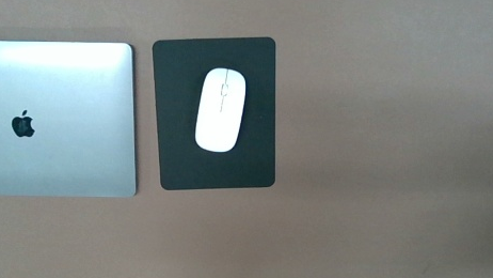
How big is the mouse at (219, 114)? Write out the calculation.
Physical size ≈ 11.0 cm
Endpoints: (214, 150), (227, 68)
Size in pixels = √((227 - 214)² + (150 - 68)²) = 83 px
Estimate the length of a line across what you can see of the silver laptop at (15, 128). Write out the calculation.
Physical size ≈ 21.2 cm
Endpoints: (15, 195), (17, 42)
Size in pixels = √((17 - 15)² + (195 - 42)²) = 153 px
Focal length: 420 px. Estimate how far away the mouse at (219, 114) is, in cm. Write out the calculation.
Depth = focal length × physical size / size in pixels = 420 × 11.0 / 83 = 55.7 cm
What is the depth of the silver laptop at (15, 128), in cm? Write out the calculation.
Depth = focal length × physical size / size in pixels = 420 × 21.2 / 153 = 58.2 cm
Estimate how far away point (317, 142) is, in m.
0.587
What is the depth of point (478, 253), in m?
0.637
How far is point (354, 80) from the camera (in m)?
0.567
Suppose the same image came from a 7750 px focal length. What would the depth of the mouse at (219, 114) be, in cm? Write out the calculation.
Depth = focal length × physical size / size in pixels = 7750 × 11.0 / 83 = 1027.1 cm
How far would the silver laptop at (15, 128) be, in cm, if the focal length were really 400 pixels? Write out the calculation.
Depth = focal length × physical size / size in pixels = 400 × 21.2 / 153 = 55.4 cm
